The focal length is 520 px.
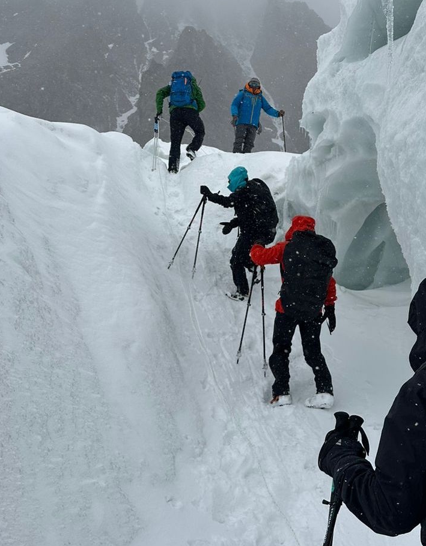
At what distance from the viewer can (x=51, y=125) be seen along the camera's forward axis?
8.95 metres

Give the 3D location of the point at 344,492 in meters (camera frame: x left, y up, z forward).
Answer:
(-0.52, -0.86, 2.02)

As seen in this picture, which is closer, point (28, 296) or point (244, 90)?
point (28, 296)

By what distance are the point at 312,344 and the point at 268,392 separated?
766 millimetres

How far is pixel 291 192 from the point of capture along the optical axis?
10.6 metres

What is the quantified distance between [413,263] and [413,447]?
4827 millimetres

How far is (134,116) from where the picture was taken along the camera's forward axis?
61407mm

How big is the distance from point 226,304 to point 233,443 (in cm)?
295

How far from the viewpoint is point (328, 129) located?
9018 mm

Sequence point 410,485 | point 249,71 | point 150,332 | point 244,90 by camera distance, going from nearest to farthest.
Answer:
point 410,485 < point 150,332 < point 244,90 < point 249,71

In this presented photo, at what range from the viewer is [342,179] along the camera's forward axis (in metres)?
8.90

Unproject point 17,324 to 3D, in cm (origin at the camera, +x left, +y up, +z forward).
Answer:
(151, -39, 426)

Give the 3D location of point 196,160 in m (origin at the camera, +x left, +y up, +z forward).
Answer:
(0.37, 2.63, 11.99)

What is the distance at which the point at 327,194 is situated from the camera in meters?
9.16

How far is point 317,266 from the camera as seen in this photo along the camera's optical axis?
17.7 feet

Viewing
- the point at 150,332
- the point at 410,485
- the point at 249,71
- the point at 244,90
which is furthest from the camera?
the point at 249,71

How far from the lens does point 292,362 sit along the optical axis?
21.7 feet

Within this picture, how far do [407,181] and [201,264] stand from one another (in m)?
3.79

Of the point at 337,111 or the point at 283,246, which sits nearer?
the point at 283,246

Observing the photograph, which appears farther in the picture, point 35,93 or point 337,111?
point 35,93

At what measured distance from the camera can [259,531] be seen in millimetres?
3948

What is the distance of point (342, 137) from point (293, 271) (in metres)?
4.09

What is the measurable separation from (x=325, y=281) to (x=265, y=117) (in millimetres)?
61222
